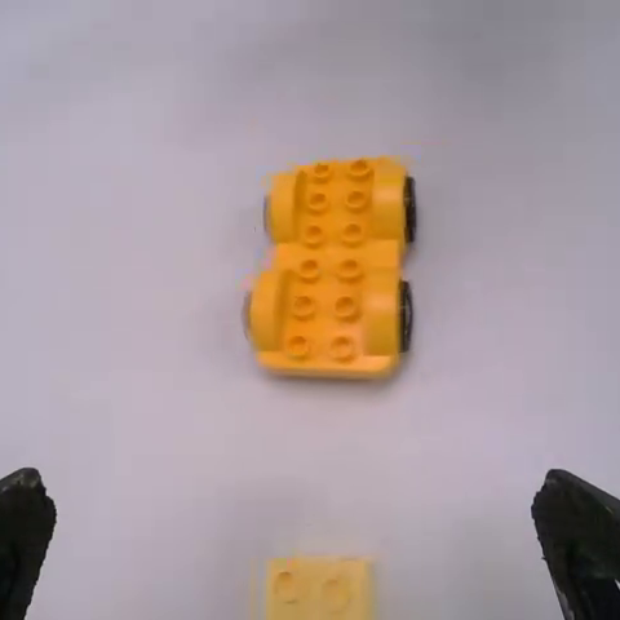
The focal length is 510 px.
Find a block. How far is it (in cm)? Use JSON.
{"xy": [318, 590], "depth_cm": 15.2}
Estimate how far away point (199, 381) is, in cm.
21.6
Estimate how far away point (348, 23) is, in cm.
28.5
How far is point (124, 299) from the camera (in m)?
0.245
